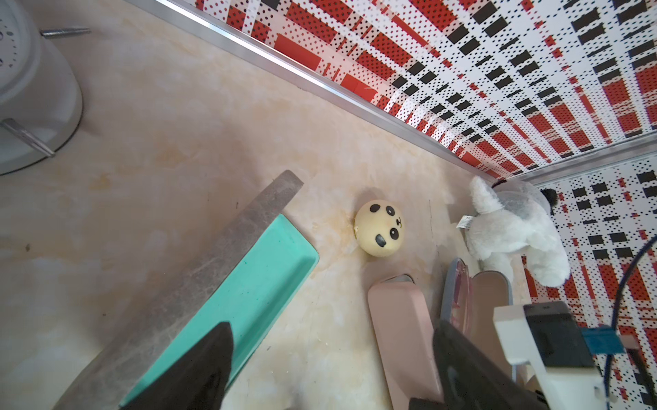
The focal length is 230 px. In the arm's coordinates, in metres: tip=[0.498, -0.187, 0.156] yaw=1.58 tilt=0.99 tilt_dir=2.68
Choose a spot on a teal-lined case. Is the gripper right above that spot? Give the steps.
Teal-lined case: at (248, 284)
Where the gripper would land: (242, 315)
Gap right in the picture ≈ 0.002 m
Gap up in the picture ≈ 0.023 m
Picture right, in the arm's axes = (cos(yaw), sin(yaw)) = (cos(1.58), sin(1.58)) = (-0.009, 1.000)
Picture up, in the arm's axes = (-sin(yaw), cos(yaw)) = (-1.000, -0.009)
Move = gap right × picture right + gap up × picture up = 0.002 × (-0.009, 1.000) + 0.023 × (-1.000, -0.009) = (-0.023, 0.002) m
Goal = tip + move = (0.498, -0.187) + (-0.023, 0.002) = (0.475, -0.185) m
Distance to move = √((-0.023)² + 0.002²) = 0.023 m
Lined up (within 0.02 m)? 0.023 ≥ 0.02, so no
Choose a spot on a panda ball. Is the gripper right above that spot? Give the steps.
Panda ball: at (380, 228)
Where the gripper would land: (242, 315)
Gap right in the picture ≈ 0.135 m
Gap up in the picture ≈ 0.084 m
Picture right, in the arm's axes = (cos(yaw), sin(yaw)) = (cos(1.58), sin(1.58)) = (-0.009, 1.000)
Picture up, in the arm's axes = (-sin(yaw), cos(yaw)) = (-1.000, -0.009)
Move = gap right × picture right + gap up × picture up = 0.135 × (-0.009, 1.000) + 0.084 × (-1.000, -0.009) = (-0.085, 0.134) m
Goal = tip + move = (0.498, -0.187) + (-0.085, 0.134) = (0.413, -0.053) m
Distance to move = √((-0.085)² + 0.134²) = 0.159 m
Lined up (within 0.02 m)? 0.159 ≥ 0.02, so no
